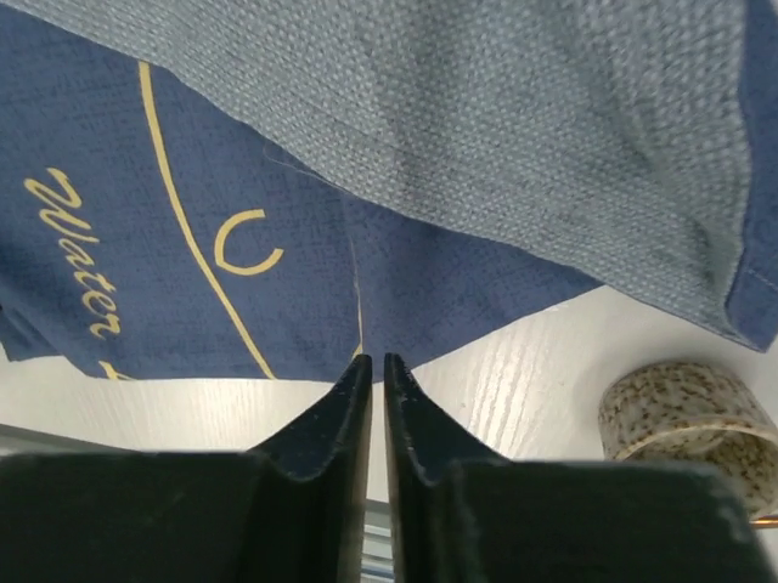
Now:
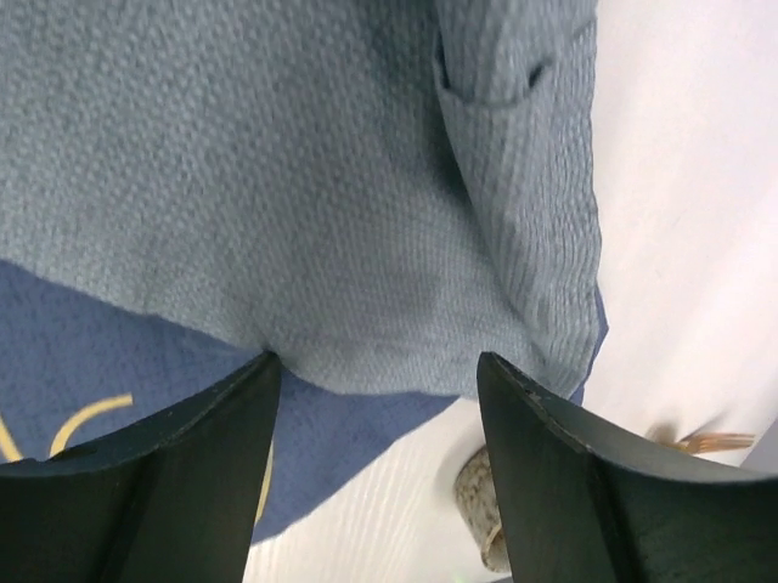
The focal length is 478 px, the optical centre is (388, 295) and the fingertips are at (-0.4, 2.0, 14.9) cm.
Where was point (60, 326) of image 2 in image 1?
[208, 134]
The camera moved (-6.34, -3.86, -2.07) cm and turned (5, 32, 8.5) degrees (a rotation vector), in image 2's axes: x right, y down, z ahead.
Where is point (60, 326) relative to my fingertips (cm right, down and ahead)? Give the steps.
Match in image 1: (208, 134)
Lens distortion: small
Without the rotation = (208, 134) rotated by (-5, -32, -8.5) degrees = (-260, 175)
Parallax in x = -260 - 60 = -320 px
Pixels from centre = -260 - 388 = -648 px
Depth = (focal length · move right - pixels from centre · move ahead) / parallax = (478 · (-6.34) - (-648) · (-2.07)) / (-320) = (-3030.52 - 1341.36) / (-320) = -4371.88 / (-320) = 13.7 cm
Right of the camera ≈ -9.6 cm
Down from the camera ≈ 0.9 cm
From the fingertips = (right, down, depth) - fingertips = (-9.6, 0.9, 13.7) - (-0.4, 2.0, 14.9) = (-9.2, -1.1, -1.2) cm
Between the fingers? no
